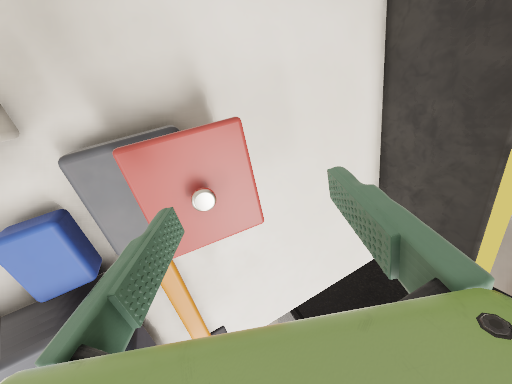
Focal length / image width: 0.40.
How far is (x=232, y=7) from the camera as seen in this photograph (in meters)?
0.294

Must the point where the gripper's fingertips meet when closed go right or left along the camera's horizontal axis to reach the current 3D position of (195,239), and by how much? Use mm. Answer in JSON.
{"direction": "left", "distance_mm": 75}

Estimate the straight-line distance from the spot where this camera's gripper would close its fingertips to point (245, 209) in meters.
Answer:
0.142

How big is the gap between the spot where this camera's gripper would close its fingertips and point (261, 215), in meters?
0.156

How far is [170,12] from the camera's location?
26.9cm

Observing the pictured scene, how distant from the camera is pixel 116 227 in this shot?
0.281 meters

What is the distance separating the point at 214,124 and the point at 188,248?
6.26 inches

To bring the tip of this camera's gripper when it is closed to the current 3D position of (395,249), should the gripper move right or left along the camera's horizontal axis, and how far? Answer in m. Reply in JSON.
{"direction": "right", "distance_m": 0.053}

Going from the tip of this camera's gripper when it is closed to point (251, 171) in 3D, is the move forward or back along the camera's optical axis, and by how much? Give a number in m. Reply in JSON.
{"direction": "forward", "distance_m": 0.125}

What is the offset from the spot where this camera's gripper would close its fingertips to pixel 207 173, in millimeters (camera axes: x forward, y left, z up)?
(106, 54, 29)

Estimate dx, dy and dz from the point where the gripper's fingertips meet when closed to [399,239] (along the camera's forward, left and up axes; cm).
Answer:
(-7.1, -5.3, -0.9)

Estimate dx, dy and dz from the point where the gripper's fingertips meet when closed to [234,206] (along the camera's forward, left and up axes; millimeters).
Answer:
(133, 25, -12)

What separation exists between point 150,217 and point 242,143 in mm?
137

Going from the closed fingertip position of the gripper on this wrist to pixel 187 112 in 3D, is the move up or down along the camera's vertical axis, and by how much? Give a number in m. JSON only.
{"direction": "up", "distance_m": 0.123}

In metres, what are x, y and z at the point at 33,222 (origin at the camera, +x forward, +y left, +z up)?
(0.260, 0.269, -0.037)

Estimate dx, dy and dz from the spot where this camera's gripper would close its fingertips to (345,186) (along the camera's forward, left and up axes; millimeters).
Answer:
(-35, -50, 10)

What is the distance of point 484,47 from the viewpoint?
0.994 ft

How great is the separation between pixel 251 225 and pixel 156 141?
15.8 centimetres

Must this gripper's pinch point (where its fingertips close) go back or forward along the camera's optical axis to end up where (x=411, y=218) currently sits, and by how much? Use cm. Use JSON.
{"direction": "back", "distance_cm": 6.8}

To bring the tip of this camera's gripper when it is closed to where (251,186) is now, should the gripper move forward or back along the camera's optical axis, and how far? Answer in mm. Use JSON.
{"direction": "forward", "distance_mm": 132}
